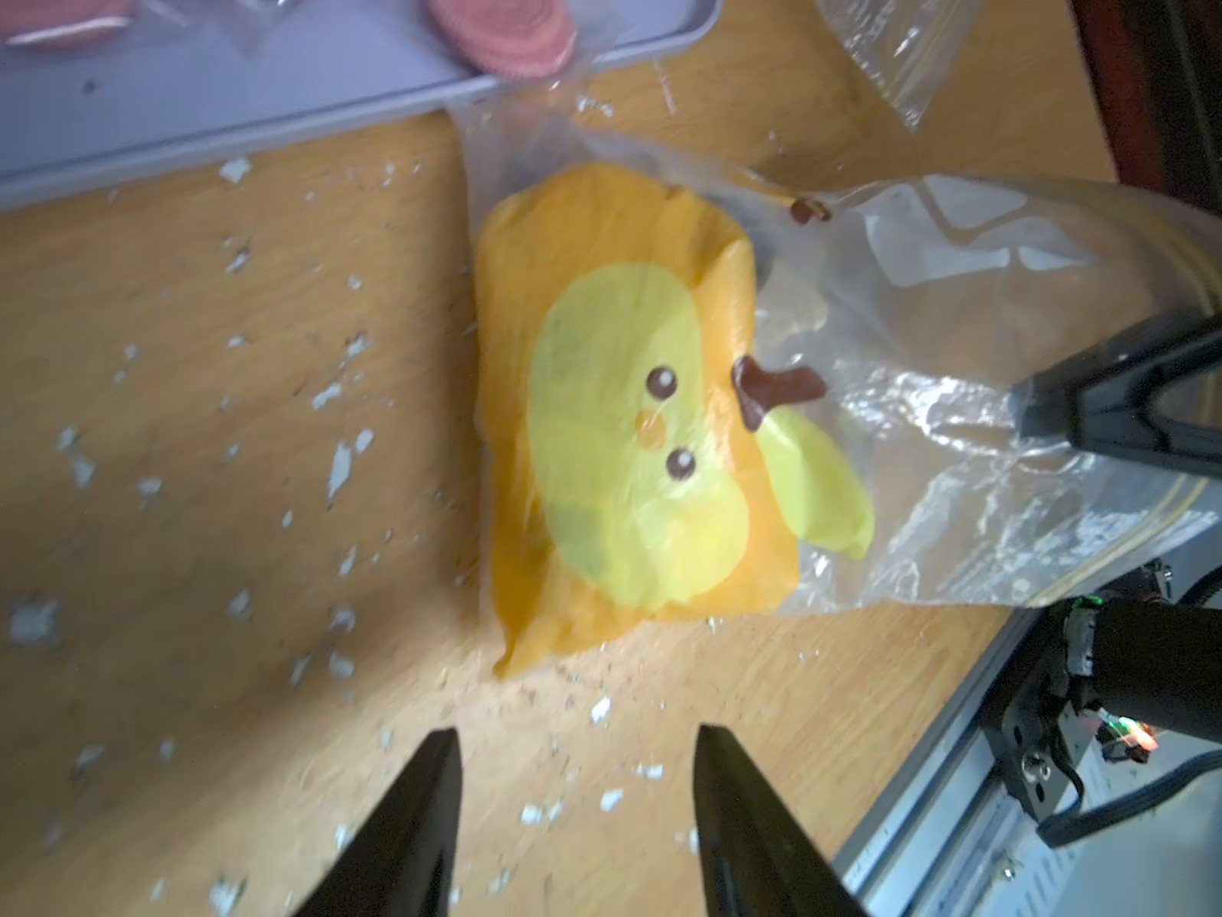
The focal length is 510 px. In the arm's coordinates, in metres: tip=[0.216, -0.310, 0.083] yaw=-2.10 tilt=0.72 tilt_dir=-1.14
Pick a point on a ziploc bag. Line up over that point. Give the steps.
Ziploc bag: pixel (757, 361)
Where the gripper would land: (459, 658)
Error right in the picture ≈ 0.056 m
Error up in the picture ≈ 0.079 m
Picture right, in the arm's axes = (cos(yaw), sin(yaw)) = (cos(-2.10), sin(-2.10)) = (-0.505, -0.863)
Picture up, in the arm's axes = (-sin(yaw), cos(yaw)) = (0.863, -0.505)
Move = error right × picture right + error up × picture up = 0.056 × (-0.505, -0.863) + 0.079 × (0.863, -0.505) = (0.040, -0.088) m
Target = tip + move = (0.216, -0.310) + (0.040, -0.088) = (0.256, -0.398) m
Length of the move = √(0.040² + (-0.088)²) = 0.097 m
Lined up before moving (within 0.02 m)? 0.097 ≥ 0.02, so no
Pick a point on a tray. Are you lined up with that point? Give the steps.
Tray: pixel (125, 106)
Where the gripper would land: (459, 658)
Error right in the picture ≈ -0.091 m
Error up in the picture ≈ 0.137 m
Picture right, in the arm's axes = (cos(yaw), sin(yaw)) = (cos(-2.10), sin(-2.10)) = (-0.505, -0.863)
Picture up, in the arm's axes = (-sin(yaw), cos(yaw)) = (0.863, -0.505)
Move = error right × picture right + error up × picture up = -0.091 × (-0.505, -0.863) + 0.137 × (0.863, -0.505) = (0.164, 0.009) m
Target = tip + move = (0.216, -0.310) + (0.164, 0.009) = (0.380, -0.301) m
Length of the move = √(0.164² + 0.009²) = 0.164 m
Lined up (within 0.02 m)? 0.164 ≥ 0.02, so no
